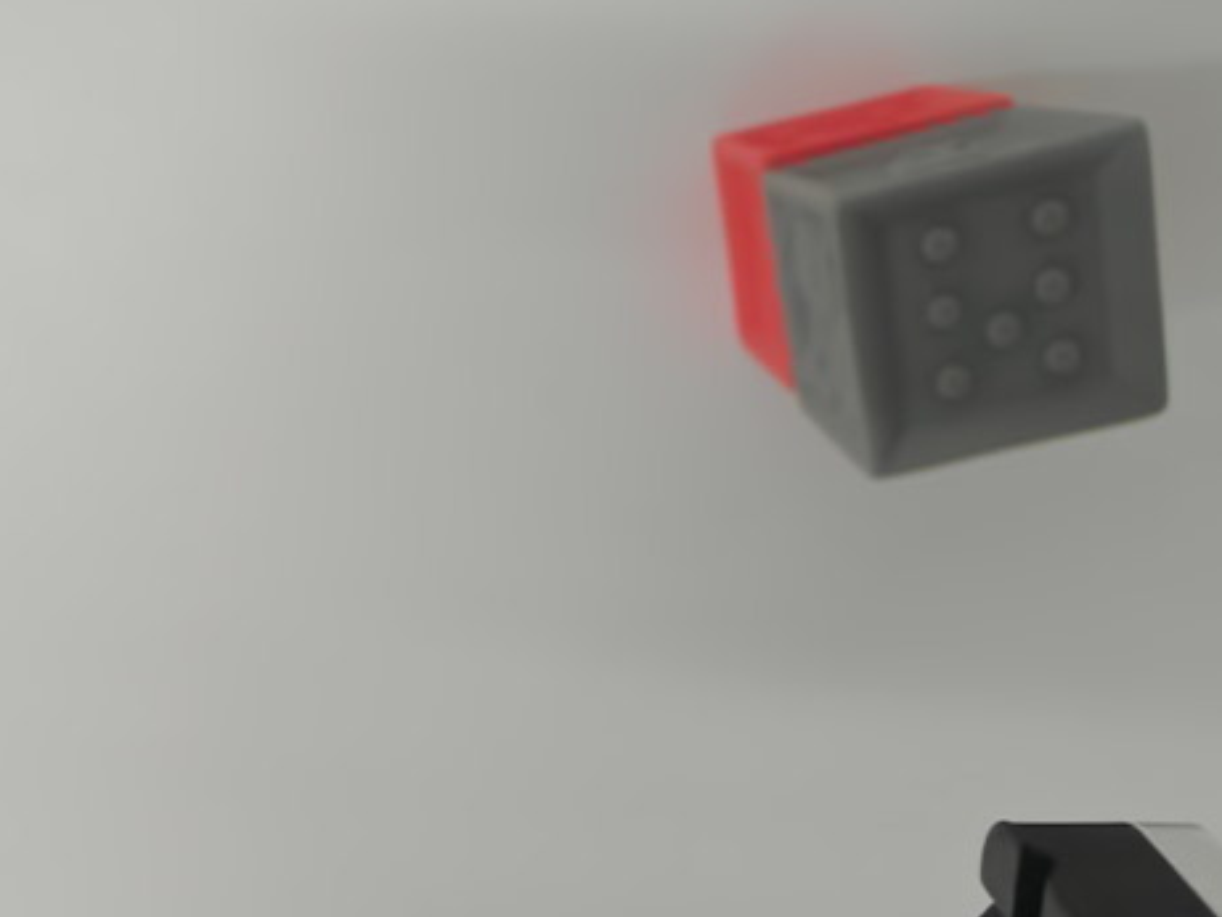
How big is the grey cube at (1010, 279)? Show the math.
Actual size ≈ 7.1 cm
Endpoints: (787, 324), (1156, 250)
Apparent size = √((1156 - 787)² + (324 - 250)²) = 376 px
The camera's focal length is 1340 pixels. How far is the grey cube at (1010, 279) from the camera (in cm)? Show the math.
Distance from the camera = focal length · actual size / apparent size = 1340 · 7.1 / 376 = 25.3 cm
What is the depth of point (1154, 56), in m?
0.331
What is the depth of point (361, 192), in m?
0.338
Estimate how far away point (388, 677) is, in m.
0.376
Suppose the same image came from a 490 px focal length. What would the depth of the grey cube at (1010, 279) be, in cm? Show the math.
Distance from the camera = focal length · actual size / apparent size = 490 · 7.1 / 376 = 9.3 cm
